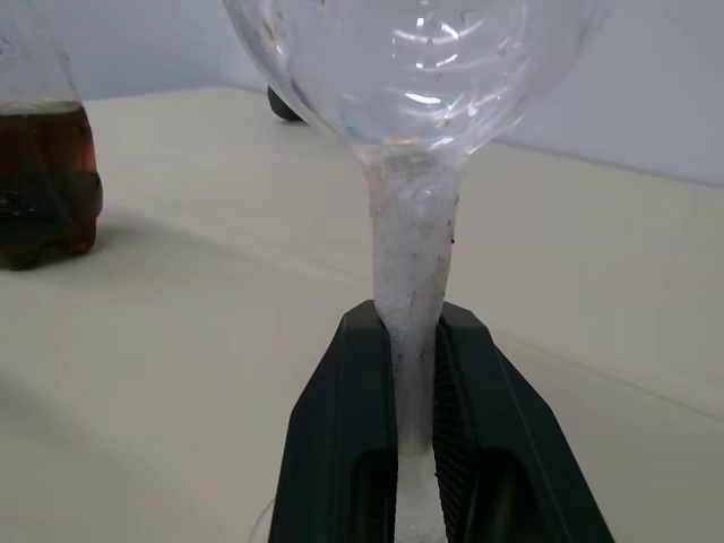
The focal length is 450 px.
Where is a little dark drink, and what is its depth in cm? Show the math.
Location: (44, 171)
Edges: (51, 33), (51, 255)
Apparent span = 255 - 33 = 222 px
True span: about 10.9 cm
Depth = focal length * true span / apparent span = 450 * 10.9 / 222 = 22.1 cm
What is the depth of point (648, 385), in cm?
20.4
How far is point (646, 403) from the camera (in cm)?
19.4
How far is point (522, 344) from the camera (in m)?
0.221
